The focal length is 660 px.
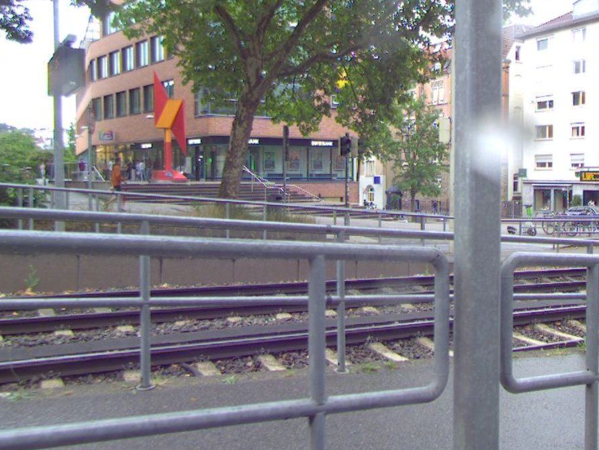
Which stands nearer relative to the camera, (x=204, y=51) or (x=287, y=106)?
(x=204, y=51)

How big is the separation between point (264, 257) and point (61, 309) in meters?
3.62

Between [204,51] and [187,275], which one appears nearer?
[187,275]

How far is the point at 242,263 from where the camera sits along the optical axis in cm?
1140

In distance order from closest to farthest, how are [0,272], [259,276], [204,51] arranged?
[0,272] → [259,276] → [204,51]

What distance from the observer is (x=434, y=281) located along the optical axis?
38.9ft

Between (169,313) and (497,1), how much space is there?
6.93 m

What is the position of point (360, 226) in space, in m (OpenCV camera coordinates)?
(0.41, 0.01, 4.32)

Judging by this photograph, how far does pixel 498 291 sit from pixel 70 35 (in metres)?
7.60

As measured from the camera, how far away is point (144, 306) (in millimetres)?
9184

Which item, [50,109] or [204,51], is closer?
[50,109]

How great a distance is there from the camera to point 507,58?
205 centimetres

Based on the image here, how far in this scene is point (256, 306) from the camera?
882 cm

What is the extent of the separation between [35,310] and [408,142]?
42.0 meters

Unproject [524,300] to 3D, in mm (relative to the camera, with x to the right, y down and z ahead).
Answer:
(3465, 1122, 9874)

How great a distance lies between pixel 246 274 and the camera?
453 inches

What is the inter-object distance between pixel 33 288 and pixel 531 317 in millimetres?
6984

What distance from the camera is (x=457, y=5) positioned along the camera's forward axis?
1.98 m

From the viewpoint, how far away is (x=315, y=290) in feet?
34.7

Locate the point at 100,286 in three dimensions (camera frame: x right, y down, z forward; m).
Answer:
(-2.84, 0.85, 10.05)

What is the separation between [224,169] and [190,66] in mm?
6445

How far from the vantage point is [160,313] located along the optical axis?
8.35 meters

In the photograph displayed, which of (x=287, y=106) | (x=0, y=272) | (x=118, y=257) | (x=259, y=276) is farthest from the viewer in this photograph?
(x=287, y=106)
